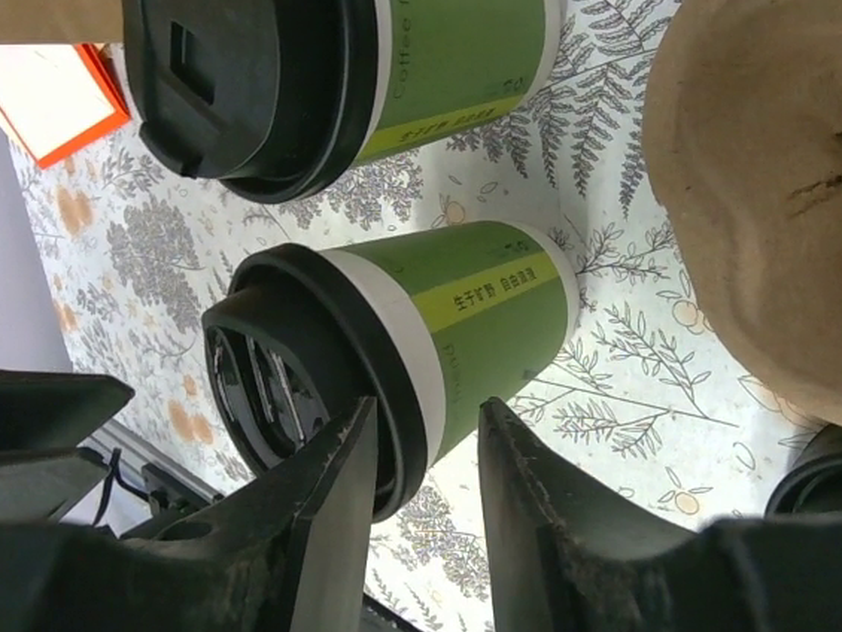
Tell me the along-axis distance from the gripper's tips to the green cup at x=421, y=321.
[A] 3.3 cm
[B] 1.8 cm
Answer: A
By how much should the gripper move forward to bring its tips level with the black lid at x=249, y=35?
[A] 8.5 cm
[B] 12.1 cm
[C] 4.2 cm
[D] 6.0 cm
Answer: D
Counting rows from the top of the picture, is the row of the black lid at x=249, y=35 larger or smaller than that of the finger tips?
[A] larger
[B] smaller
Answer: B
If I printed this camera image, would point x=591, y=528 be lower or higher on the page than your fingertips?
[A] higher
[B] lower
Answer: B
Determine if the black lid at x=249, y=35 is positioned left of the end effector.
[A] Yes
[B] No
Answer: A
